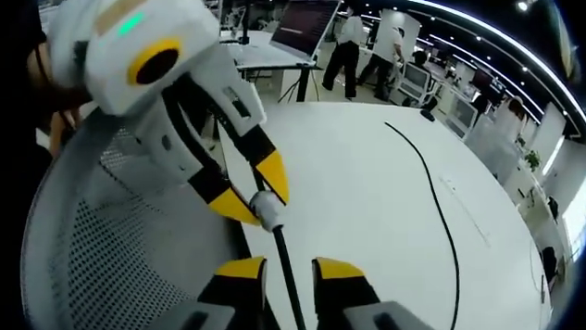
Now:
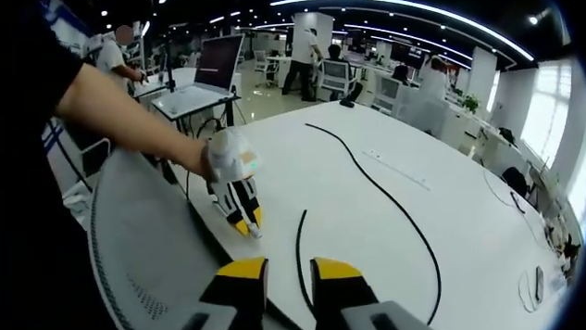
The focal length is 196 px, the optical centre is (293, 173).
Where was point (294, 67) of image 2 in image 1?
[374, 61]
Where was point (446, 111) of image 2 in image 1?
[516, 161]
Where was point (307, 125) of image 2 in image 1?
[386, 125]
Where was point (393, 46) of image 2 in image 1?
[476, 72]
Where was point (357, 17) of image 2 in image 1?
[444, 30]
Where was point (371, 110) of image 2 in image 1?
[450, 132]
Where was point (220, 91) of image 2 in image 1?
[300, 55]
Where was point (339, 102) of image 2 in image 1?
[419, 111]
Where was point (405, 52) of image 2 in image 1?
[487, 82]
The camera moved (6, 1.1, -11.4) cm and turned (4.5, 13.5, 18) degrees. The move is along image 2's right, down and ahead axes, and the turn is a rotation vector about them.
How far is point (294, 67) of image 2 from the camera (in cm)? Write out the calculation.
In image 1: (374, 61)
Lens distortion: too large to triangulate
Depth by eye ≈ 370.3 cm
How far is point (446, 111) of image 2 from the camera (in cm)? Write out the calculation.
In image 1: (516, 161)
Lens distortion: too large to triangulate
Depth by eye ≈ 108.0 cm
